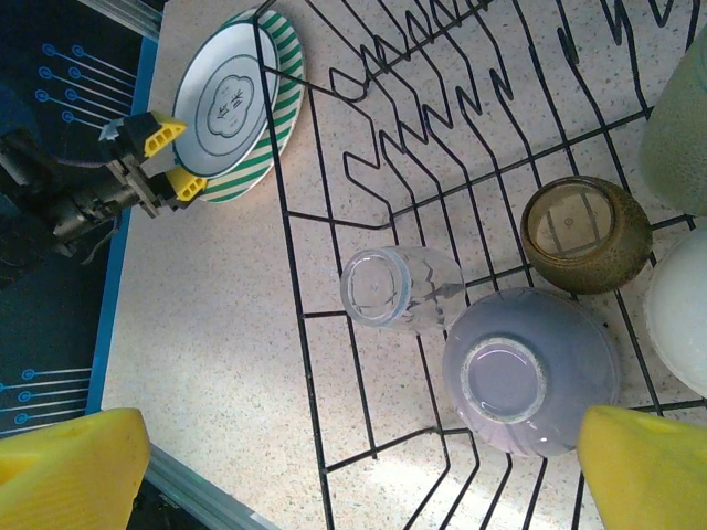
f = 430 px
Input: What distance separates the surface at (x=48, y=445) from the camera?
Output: From the viewpoint of this photo, the surface at (x=48, y=445) is 2.9 in away.
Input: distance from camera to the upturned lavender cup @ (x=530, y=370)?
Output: The camera sees the upturned lavender cup @ (x=530, y=370) at a depth of 9.7 in.
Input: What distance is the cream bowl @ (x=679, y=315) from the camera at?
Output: The scene depth at the cream bowl @ (x=679, y=315) is 8.7 in.
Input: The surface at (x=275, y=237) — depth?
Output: The scene depth at the surface at (x=275, y=237) is 20.2 in.
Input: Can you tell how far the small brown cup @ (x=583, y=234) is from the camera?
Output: The z-distance from the camera to the small brown cup @ (x=583, y=234) is 8.9 in.
